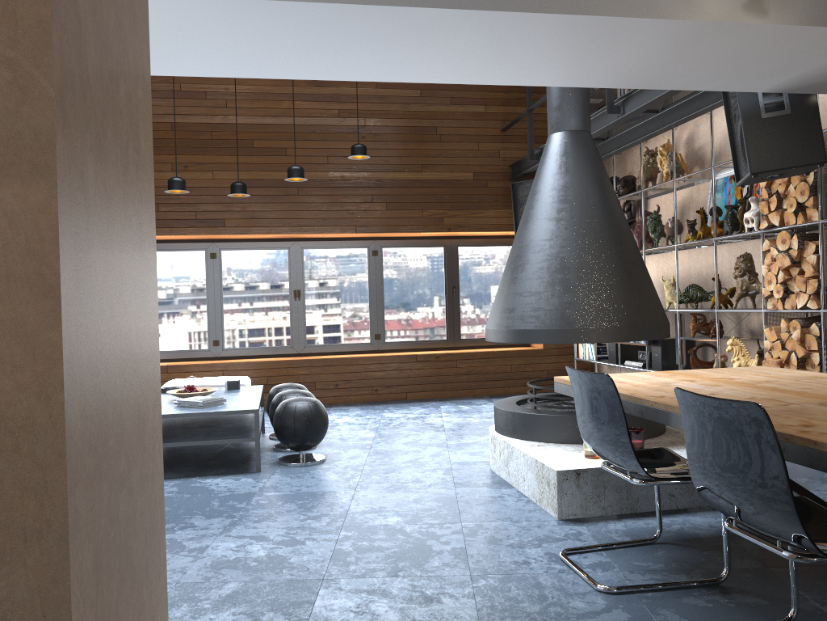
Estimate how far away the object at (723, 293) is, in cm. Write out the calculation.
Endpoints: (718, 274), (718, 308)
True size: about 27.2 cm
Size in the image = 308 - 274 = 34 px
Focal length: about 720 px
Distance = focal length * true size / size in the image = 720 * 27.2 / 34 = 576.0 cm
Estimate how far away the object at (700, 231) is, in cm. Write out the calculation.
Endpoints: (685, 236), (712, 236)
True size: about 23.0 cm
Size in the image = 712 - 685 = 27 px
Distance = focal length * true size / size in the image = 720 * 23.0 / 27 = 613.3 cm
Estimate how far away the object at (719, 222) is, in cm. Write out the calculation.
Endpoints: (716, 206), (718, 236)
True size: about 24.8 cm
Size in the image = sqrt((718 - 716)^2 + (236 - 206)^2) = 30 px
Distance = focal length * true size / size in the image = 720 * 24.8 / 30 = 595.2 cm
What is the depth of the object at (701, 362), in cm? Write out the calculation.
Endpoints: (688, 353), (715, 353)
True size: about 23.7 cm
Size in the image = 715 - 688 = 27 px
Distance = focal length * true size / size in the image = 720 * 23.7 / 27 = 632.0 cm
